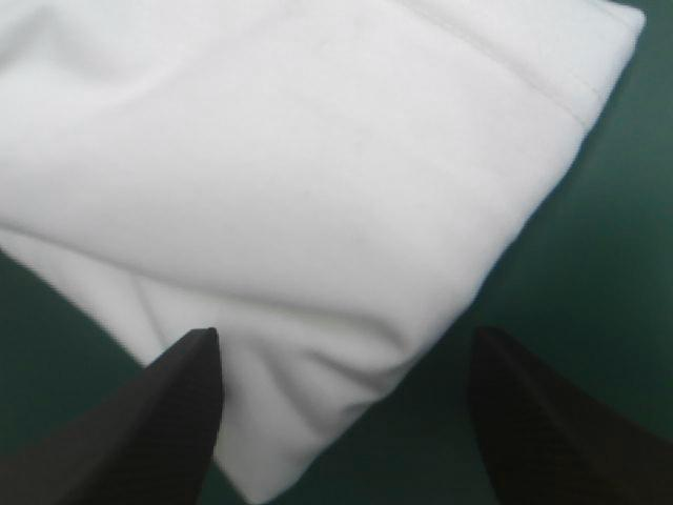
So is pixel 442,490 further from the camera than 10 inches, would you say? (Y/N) N.
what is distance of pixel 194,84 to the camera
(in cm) 14 centimetres.
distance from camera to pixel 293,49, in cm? 13 centimetres.
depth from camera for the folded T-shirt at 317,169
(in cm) 13 centimetres.
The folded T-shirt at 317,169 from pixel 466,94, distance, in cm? 4 centimetres.
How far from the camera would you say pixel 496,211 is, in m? 0.12 metres.
